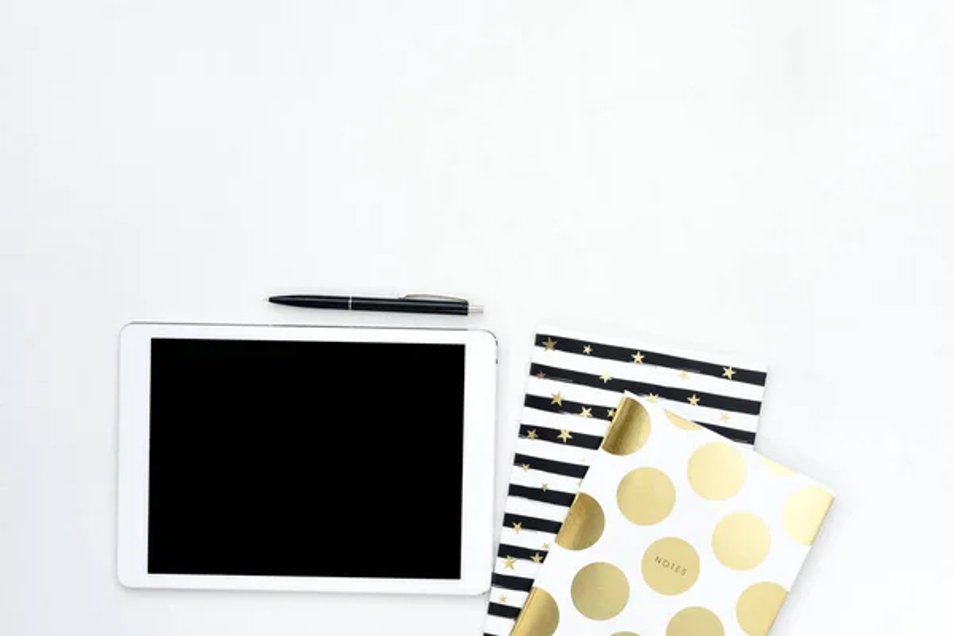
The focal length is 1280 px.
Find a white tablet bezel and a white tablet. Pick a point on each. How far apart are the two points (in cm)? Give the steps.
White tablet bezel: pixel (306, 584), depth ≈ 82.7 cm
White tablet: pixel (306, 458), depth ≈ 82.0 cm
Difference in the image plane ≈ 8.2 cm
Depth difference = 82.7 - 82.0 = 0.7 cm
Distance = sqrt(difference in the image plane^2 + depth difference^2) = sqrt(8.2^2 + 0.7^2) = 8.2 cm
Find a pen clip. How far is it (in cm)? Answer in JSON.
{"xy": [431, 298], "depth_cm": 82.7}
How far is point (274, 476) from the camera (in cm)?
82.0
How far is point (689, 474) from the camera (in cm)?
81.8
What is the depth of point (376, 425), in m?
0.82
